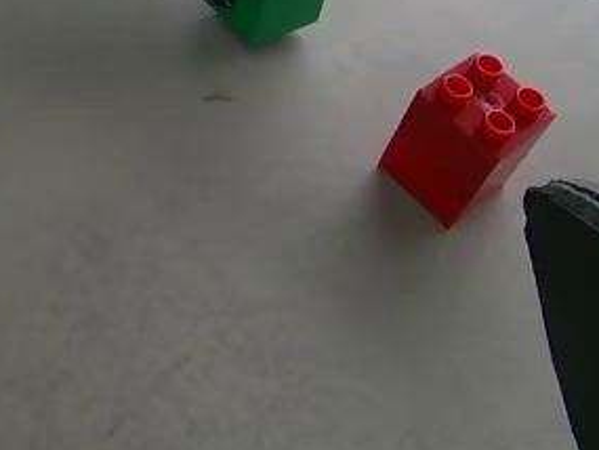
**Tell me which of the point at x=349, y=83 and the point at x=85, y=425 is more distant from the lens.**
the point at x=349, y=83

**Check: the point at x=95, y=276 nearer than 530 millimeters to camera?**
yes

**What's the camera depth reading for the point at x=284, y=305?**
235 millimeters

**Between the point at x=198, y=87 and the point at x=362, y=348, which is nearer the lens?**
the point at x=362, y=348

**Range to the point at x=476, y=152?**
238 millimeters

